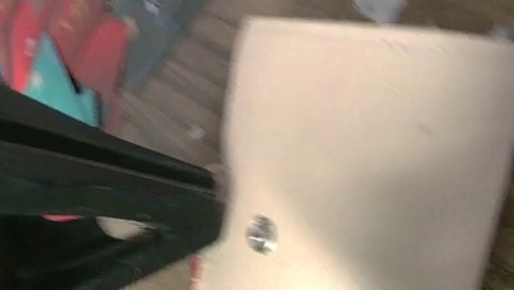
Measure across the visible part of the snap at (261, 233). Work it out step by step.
Actual size ≈ 1.0 cm
Edge pixels: (261, 215), (261, 253)
Size in pixels = 253 - 215 = 38 px
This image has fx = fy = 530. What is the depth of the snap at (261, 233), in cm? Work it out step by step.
Depth = focal length * actual size / size in pixels = 530 * 1.0 / 38 = 13.9 cm
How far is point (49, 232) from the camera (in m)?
0.17
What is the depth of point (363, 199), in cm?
11.4
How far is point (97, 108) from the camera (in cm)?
24.1
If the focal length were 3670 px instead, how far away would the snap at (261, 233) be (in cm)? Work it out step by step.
Depth = focal length * actual size / size in pixels = 3670 * 1.0 / 38 = 96.6 cm
